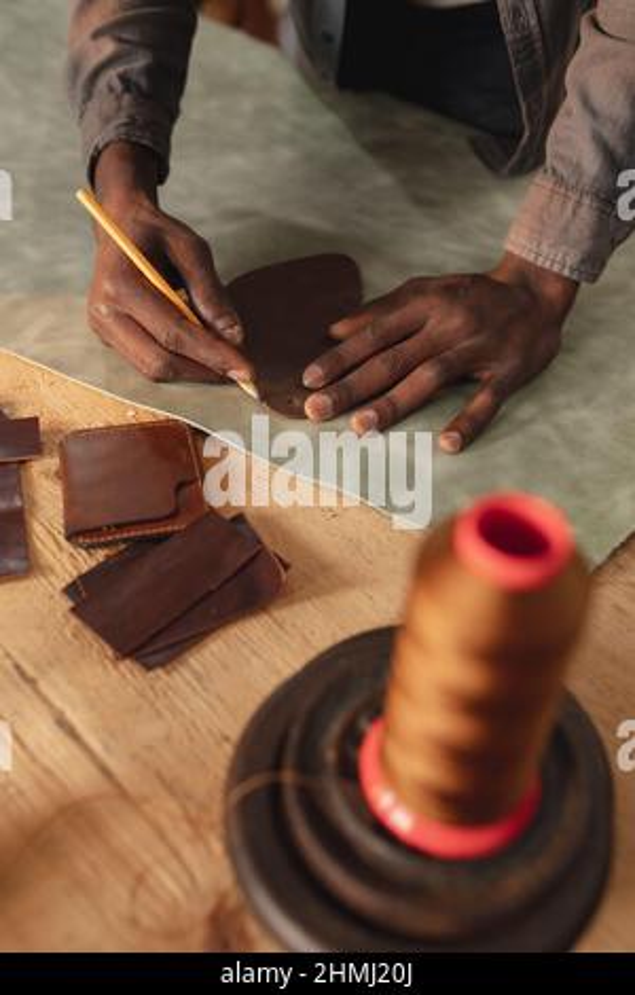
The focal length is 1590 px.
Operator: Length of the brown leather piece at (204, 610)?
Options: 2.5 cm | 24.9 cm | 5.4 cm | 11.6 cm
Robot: 11.6 cm
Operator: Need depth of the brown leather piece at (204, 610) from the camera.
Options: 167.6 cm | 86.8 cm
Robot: 86.8 cm
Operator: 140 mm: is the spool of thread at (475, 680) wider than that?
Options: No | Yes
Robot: No
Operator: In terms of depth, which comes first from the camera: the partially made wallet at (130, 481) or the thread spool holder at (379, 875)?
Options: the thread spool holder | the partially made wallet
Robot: the thread spool holder
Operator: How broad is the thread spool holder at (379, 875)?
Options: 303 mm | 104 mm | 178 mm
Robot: 178 mm
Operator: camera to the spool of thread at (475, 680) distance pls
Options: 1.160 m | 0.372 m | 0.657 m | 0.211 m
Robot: 0.657 m
